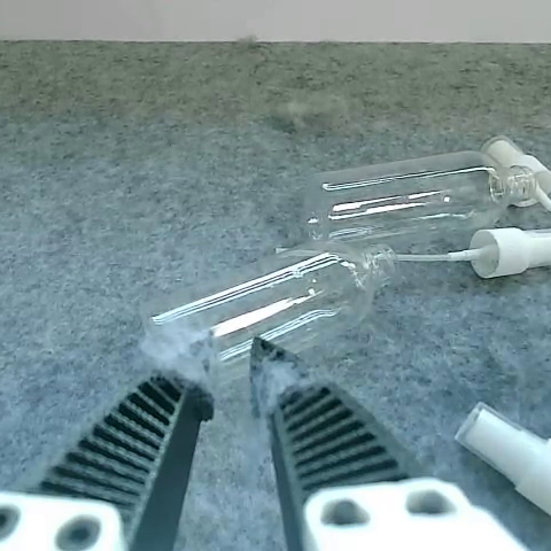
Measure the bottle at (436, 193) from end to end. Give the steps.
Real size ≈ 12.7 cm
Opposite edges: (306, 220), (548, 170)
Apparent size = √((548 - 306)² + (220 - 170)²) = 247 px
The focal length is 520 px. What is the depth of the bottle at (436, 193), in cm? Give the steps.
Depth = focal length · real size / apparent size = 520 · 12.7 / 247 = 26.7 cm
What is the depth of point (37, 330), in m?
0.241
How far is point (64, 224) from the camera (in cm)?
28.8
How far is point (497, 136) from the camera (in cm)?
30.0
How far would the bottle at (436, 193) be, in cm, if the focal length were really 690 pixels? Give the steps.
Depth = focal length · real size / apparent size = 690 · 12.7 / 247 = 35.5 cm
